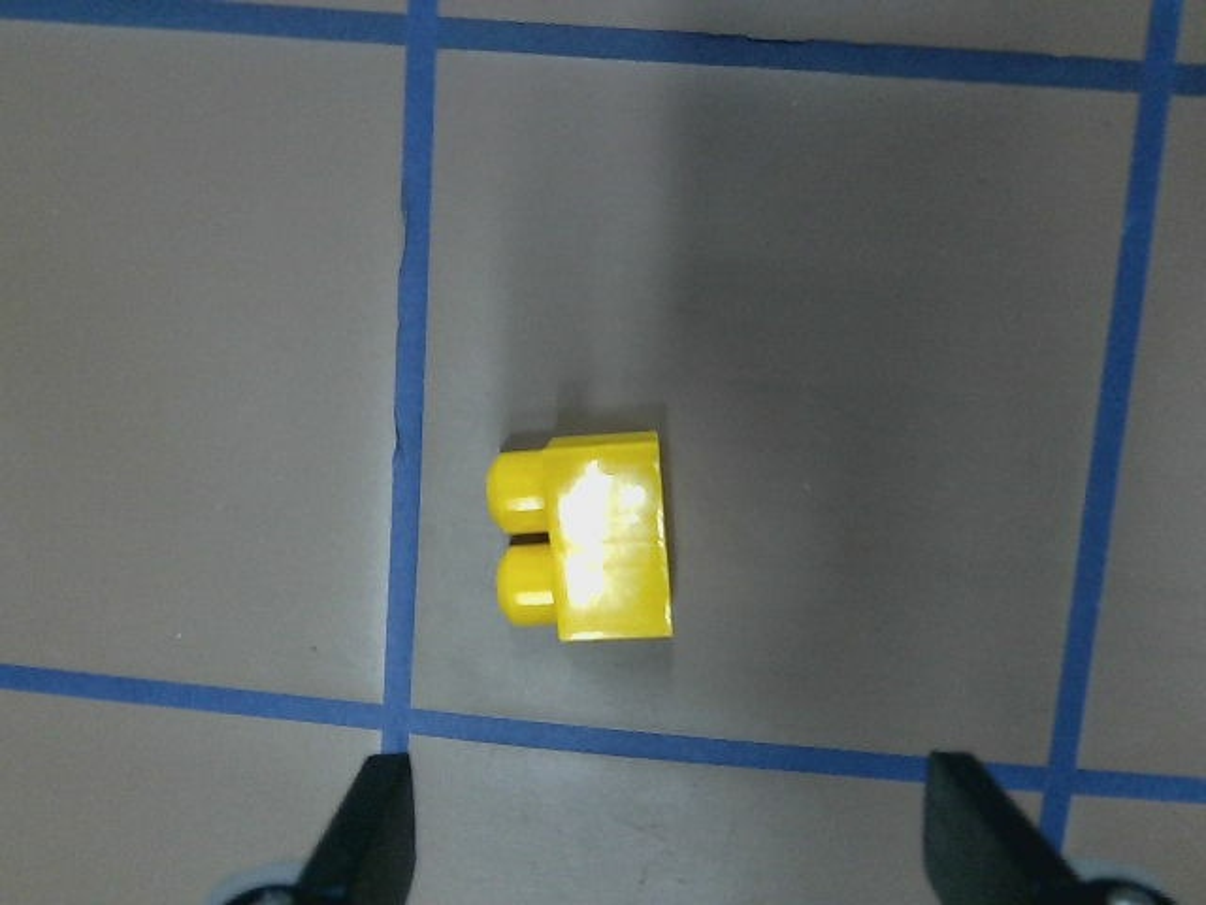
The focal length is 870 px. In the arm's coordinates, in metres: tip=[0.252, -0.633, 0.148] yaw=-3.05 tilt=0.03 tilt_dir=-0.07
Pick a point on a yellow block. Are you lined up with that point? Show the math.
Yellow block: at (592, 575)
Where the gripper would land: (661, 596)
Error right in the image ~ -0.021 m
Error up in the image ~ 0.007 m
Image right, in the arm's axes = (cos(yaw), sin(yaw)) = (cos(-3.05), sin(-3.05)) = (-0.996, -0.091)
Image up, in the arm's axes = (-sin(yaw), cos(yaw)) = (0.091, -0.996)
Move = error right * image right + error up * image up = -0.021 * (-0.996, -0.091) + 0.007 * (0.091, -0.996) = (0.022, -0.005) m
Goal = tip + move = (0.252, -0.633) + (0.022, -0.005) = (0.274, -0.638) m
Distance to move = sqrt(0.022**2 + (-0.005)**2) = 0.023 m
Lined up (within 0.02 m)? 0.023 >= 0.02, so no
